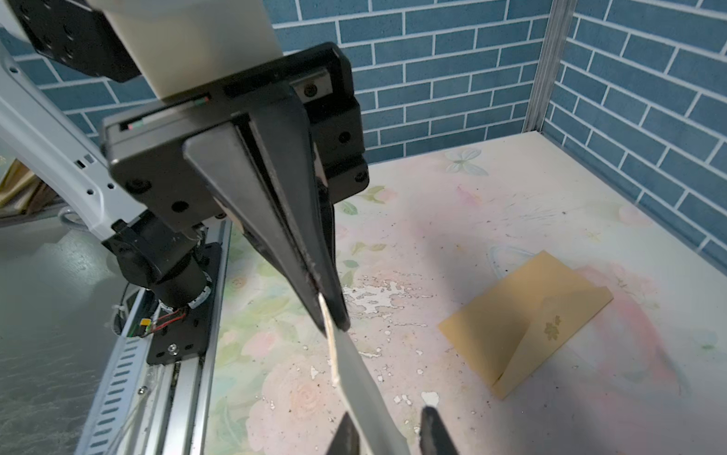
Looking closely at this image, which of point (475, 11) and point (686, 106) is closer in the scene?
point (686, 106)

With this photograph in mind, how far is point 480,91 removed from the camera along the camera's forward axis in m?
0.725

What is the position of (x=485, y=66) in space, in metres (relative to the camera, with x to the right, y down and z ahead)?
(0.272, -0.330, 0.692)

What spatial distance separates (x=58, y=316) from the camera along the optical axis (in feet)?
1.610

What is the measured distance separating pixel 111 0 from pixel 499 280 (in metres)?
0.464

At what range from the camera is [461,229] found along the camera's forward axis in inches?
20.86

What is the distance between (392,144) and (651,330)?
22.61 inches

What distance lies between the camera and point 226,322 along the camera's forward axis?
450 mm

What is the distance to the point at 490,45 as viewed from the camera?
66.9 cm

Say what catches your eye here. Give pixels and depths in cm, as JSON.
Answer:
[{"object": "envelope", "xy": [502, 334], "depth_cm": 38.5}, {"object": "small gold emblem", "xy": [551, 330], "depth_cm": 38.0}]

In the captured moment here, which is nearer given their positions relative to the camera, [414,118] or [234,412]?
[234,412]

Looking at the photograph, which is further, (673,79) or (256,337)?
(673,79)

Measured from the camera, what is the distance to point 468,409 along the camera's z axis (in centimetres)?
32.9

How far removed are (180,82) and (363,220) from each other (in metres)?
0.450

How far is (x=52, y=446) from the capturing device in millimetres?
358

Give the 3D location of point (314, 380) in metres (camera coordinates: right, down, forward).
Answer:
(-0.057, 0.173, 0.373)

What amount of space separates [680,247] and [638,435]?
317 millimetres

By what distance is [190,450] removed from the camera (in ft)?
1.131
